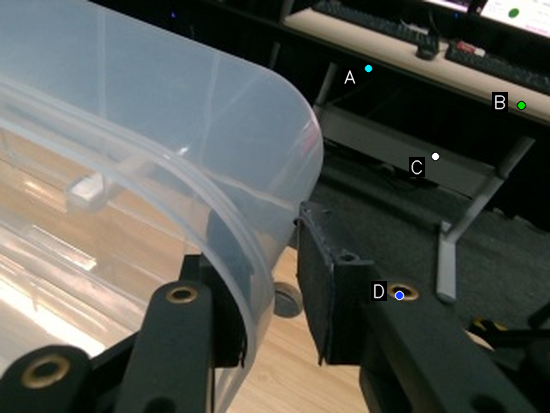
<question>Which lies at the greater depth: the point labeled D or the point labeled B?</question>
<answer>The point labeled B.</answer>
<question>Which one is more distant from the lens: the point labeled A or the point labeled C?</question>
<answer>The point labeled C.</answer>
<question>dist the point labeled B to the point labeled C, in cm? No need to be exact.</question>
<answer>Approximately 61 cm.</answer>
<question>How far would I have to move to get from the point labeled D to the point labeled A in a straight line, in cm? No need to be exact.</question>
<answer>Approximately 105 cm.</answer>
